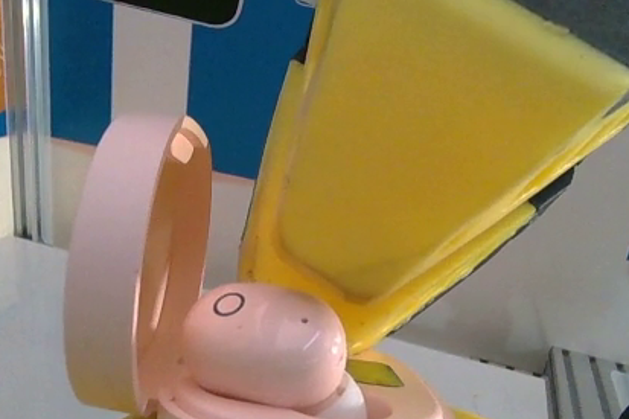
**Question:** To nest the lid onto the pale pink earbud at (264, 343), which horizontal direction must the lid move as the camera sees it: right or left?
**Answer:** Right

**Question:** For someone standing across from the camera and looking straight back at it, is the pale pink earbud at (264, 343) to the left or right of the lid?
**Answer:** Left

